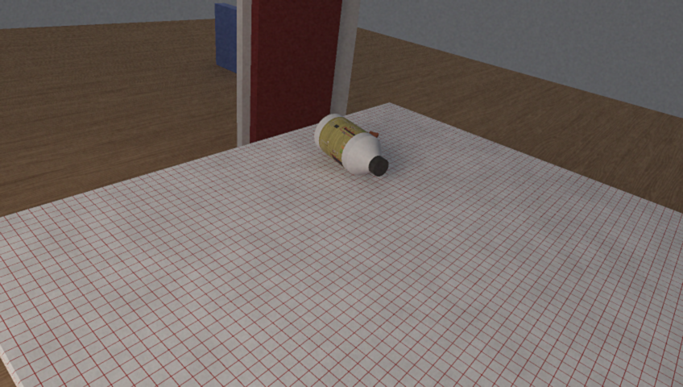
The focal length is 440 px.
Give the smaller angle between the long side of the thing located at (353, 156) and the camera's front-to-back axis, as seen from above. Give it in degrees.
Approximately 38 degrees.
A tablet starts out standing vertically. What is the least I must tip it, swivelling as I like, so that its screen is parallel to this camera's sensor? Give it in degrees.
Approximately 30 degrees.
